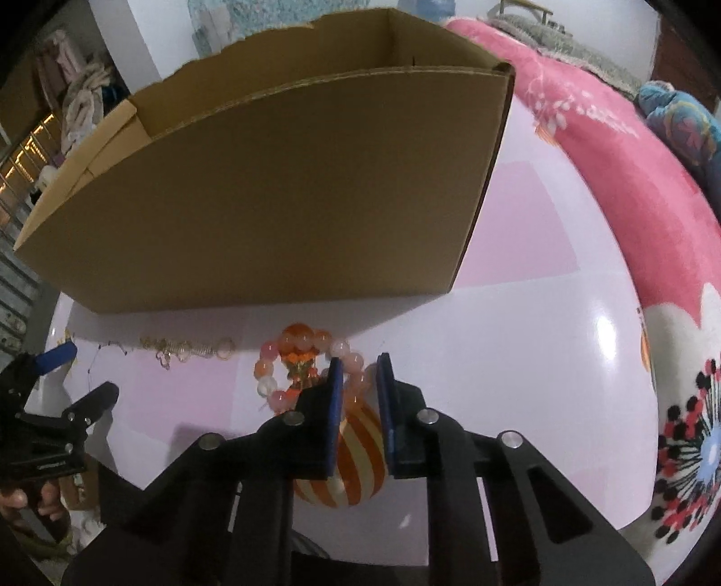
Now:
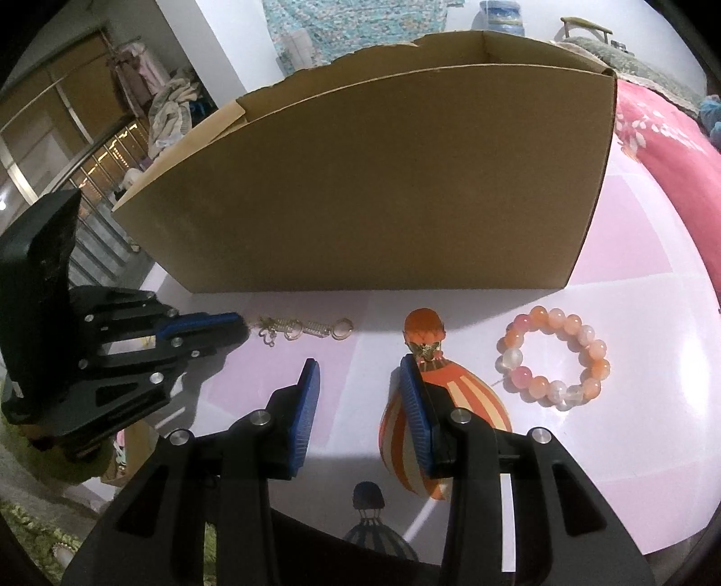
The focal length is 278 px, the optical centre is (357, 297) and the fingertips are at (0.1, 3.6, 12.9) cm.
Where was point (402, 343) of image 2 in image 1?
[279, 361]
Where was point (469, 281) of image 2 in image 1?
[350, 292]
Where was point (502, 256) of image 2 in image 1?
[383, 265]
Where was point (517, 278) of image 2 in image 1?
[398, 286]
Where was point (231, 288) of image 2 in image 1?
[132, 308]
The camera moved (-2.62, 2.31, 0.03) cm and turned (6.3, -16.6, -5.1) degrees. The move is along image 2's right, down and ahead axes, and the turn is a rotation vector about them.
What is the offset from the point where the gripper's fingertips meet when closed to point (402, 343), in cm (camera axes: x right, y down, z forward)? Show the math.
In image 1: (279, 361)
Lens distortion: too large to triangulate
Estimated depth: about 13.9 cm
Right of the camera = (x - centre x) * depth / focal length = (402 - 357) * 13.9 / 278 = 2.2 cm
Down from the camera = (y - centre y) * depth / focal length = (343 - 297) * 13.9 / 278 = 2.3 cm
Offset = (right, down, depth) - fingertips = (2.2, 2.3, 13.9) - (0.1, 3.6, 12.9) = (2.1, -1.3, 1.0) cm
Between the fingers? maybe
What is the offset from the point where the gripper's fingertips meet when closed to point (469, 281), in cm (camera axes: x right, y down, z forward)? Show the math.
In image 1: (350, 292)
Lens distortion: too large to triangulate
Estimated depth: about 13.6 cm
Right of the camera: about 5.8 cm
Down from the camera: about -0.8 cm
Offset = (right, down, depth) - fingertips = (5.8, -0.8, 13.6) - (0.1, 3.6, 12.9) = (5.7, -4.4, 0.7) cm
Between the fingers? no
